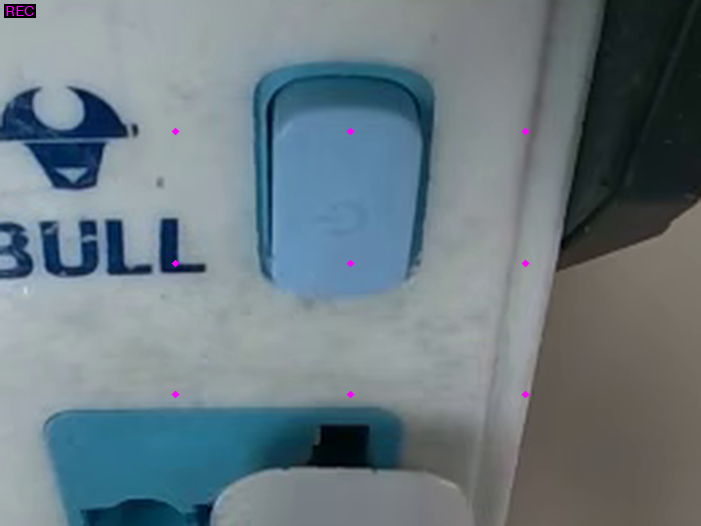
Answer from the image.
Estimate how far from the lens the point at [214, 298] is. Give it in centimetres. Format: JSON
{"estimate_cm": 8.9}
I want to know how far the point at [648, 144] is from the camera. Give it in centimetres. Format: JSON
{"estimate_cm": 7.5}
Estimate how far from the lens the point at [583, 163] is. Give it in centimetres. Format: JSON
{"estimate_cm": 8.2}
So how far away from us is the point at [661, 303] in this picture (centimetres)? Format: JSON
{"estimate_cm": 13.0}
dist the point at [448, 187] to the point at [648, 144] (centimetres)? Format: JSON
{"estimate_cm": 1.5}
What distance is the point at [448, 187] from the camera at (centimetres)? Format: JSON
{"estimate_cm": 8.2}
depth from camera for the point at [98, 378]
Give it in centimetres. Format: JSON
{"estimate_cm": 9.3}
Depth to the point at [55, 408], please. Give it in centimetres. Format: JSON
{"estimate_cm": 9.6}
